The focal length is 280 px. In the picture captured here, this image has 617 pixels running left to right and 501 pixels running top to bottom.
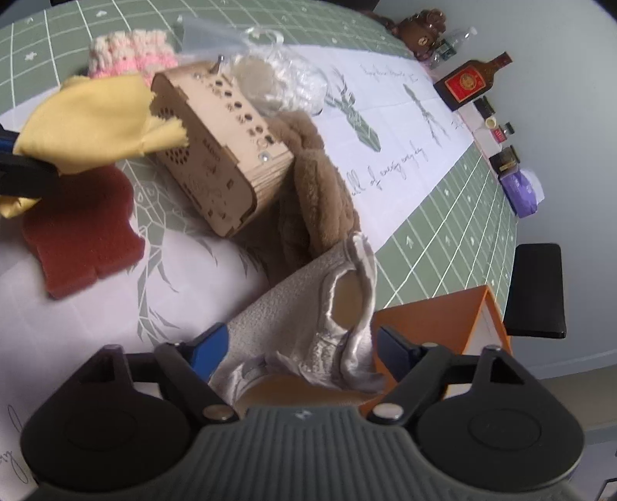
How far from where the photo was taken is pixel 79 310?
0.441 ft

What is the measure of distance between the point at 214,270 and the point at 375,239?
0.176 m

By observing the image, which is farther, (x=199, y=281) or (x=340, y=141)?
(x=340, y=141)

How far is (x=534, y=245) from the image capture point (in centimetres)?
69.1

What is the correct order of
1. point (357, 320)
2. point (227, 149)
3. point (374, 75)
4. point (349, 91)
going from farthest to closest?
point (374, 75) → point (349, 91) → point (227, 149) → point (357, 320)

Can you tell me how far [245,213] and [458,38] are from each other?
944 mm

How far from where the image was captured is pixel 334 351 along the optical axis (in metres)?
0.114

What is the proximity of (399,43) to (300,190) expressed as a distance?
819mm

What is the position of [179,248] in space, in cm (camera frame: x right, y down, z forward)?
(-8.8, -0.2, 18.5)

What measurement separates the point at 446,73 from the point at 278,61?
821 millimetres

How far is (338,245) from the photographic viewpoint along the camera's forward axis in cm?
14.8

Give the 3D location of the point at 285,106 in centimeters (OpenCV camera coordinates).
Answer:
(-1.9, -11.8, 21.6)

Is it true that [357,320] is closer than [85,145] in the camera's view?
No

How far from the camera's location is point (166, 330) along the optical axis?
16.4 centimetres

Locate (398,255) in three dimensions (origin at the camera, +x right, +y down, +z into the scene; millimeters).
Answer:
(102, 5, 319)

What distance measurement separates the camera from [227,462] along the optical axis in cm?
3.9

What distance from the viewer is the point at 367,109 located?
1.274 ft

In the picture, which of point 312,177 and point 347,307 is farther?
point 312,177

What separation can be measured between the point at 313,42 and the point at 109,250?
0.437m

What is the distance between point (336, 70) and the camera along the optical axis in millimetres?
383

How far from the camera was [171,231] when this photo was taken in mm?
185

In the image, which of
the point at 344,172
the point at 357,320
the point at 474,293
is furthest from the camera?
the point at 344,172

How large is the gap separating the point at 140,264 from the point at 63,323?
0.067 m
